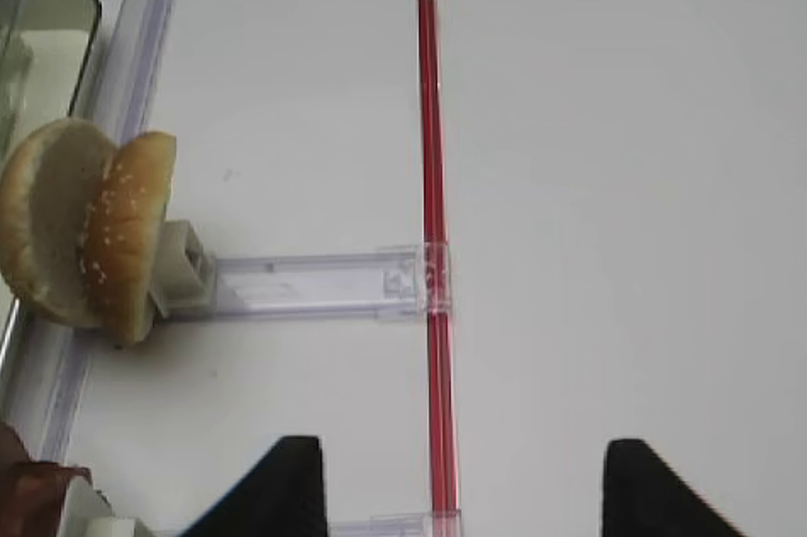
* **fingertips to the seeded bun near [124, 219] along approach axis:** 20.8 cm
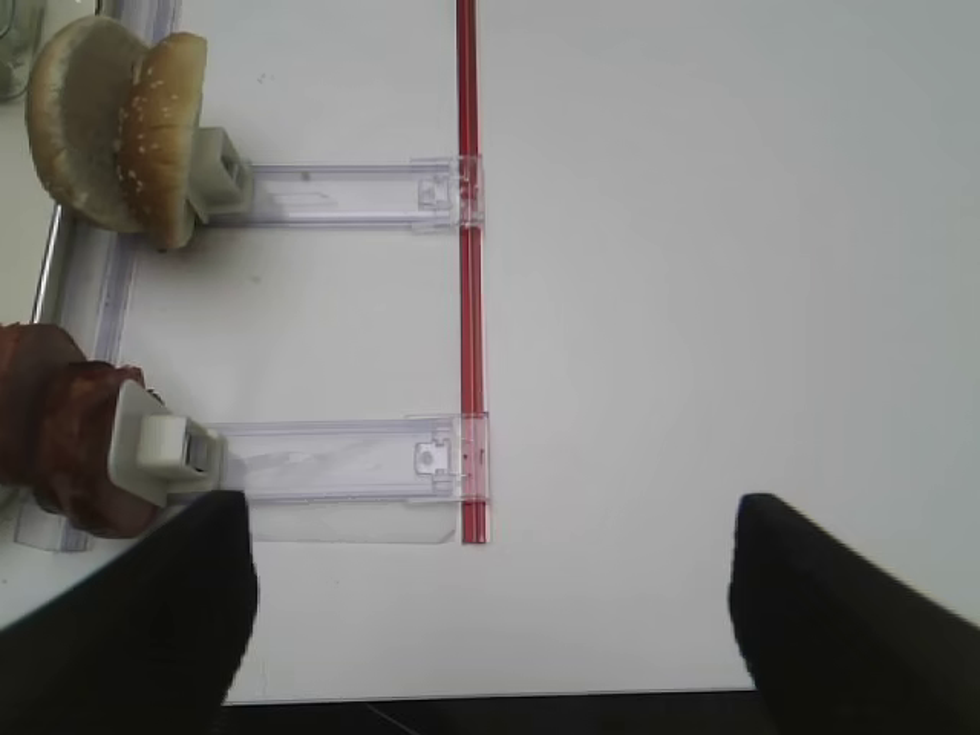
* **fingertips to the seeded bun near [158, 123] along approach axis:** 20.0 cm
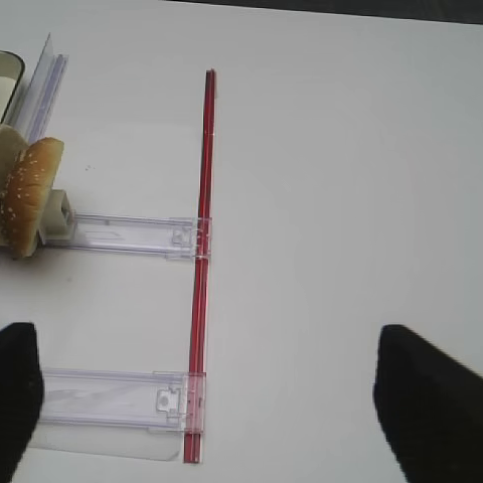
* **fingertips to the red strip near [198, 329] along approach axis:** 21.1 cm
